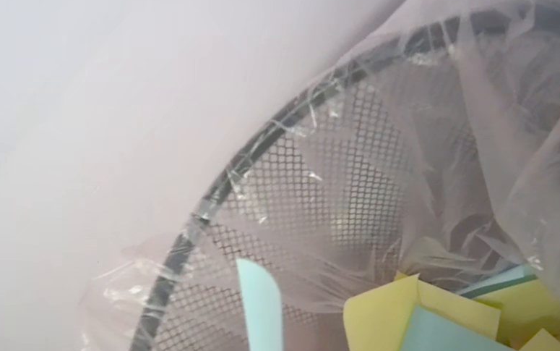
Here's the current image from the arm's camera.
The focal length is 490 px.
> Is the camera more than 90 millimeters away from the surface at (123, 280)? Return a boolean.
true
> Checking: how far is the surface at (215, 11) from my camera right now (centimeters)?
36.4 centimeters
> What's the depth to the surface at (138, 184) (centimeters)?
42.8 centimeters
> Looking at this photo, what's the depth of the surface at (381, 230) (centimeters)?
24.7 centimeters
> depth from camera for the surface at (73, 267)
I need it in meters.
0.457 meters
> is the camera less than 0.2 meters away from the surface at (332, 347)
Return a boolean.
false
